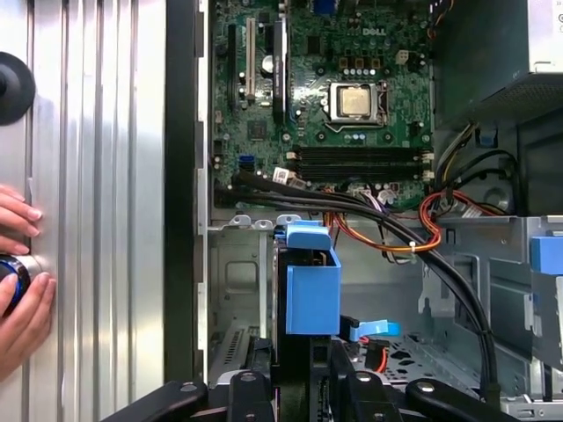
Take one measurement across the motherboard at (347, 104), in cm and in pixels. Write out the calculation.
Physical size ~ 24.3 cm
Edge pixels: (214, 104), (430, 104)
Apparent size = 430 - 214 = 216 px
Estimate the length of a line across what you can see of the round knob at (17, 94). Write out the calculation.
Physical size ~ 7.1 cm
Edge pixels: (17, 57), (17, 120)
Apparent size = 120 - 57 = 63 px
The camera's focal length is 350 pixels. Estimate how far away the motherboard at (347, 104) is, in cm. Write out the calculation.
Depth = focal length * physical size / apparent size = 350 * 24.3 / 216 = 39.4 cm
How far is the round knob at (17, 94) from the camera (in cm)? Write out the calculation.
Depth = focal length * physical size / apparent size = 350 * 7.1 / 63 = 39.4 cm
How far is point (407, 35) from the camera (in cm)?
39.2
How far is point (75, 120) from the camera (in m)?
0.40
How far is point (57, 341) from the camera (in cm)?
39.0
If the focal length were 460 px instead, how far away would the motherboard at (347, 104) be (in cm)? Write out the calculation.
Depth = focal length * physical size / apparent size = 460 * 24.3 / 216 = 51.8 cm
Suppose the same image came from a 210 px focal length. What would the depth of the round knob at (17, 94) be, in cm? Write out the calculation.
Depth = focal length * physical size / apparent size = 210 * 7.1 / 63 = 23.7 cm
